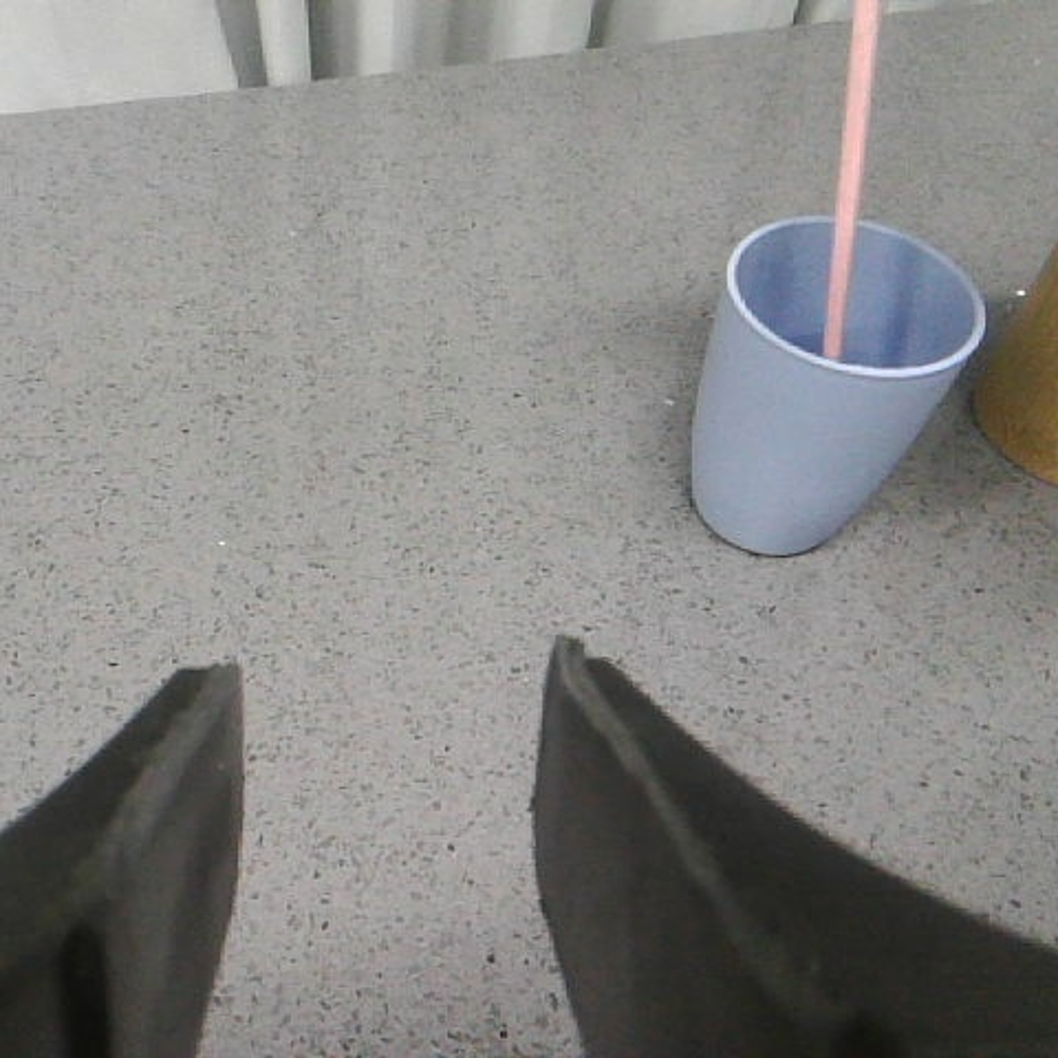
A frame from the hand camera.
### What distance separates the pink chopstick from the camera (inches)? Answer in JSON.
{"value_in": 12.8}

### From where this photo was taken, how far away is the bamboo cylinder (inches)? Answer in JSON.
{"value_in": 16.3}

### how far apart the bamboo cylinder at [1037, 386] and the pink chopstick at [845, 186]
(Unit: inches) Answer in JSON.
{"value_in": 5.9}

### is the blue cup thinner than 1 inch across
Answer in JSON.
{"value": false}

